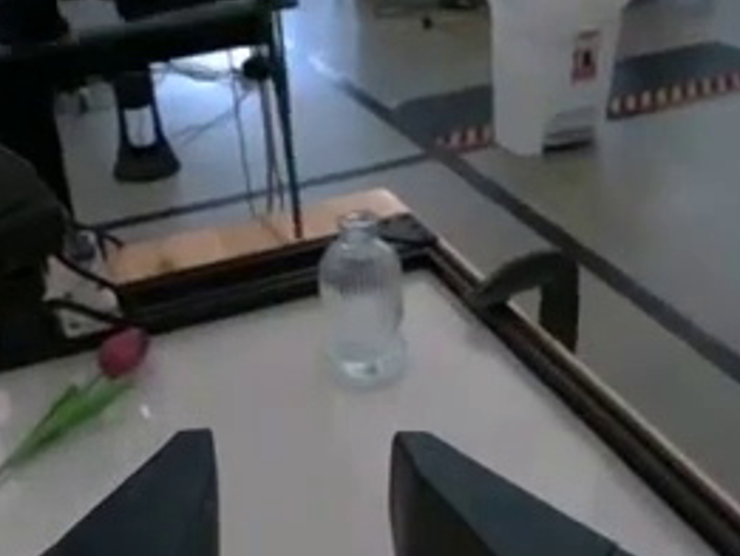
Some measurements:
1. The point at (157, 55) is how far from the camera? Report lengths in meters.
about 1.191m
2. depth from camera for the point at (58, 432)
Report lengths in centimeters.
about 65.8cm
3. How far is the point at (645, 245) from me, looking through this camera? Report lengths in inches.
about 105.3in
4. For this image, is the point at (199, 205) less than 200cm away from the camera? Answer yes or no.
no
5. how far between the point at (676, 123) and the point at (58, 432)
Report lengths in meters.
about 3.109m
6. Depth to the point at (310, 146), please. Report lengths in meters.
about 3.414m
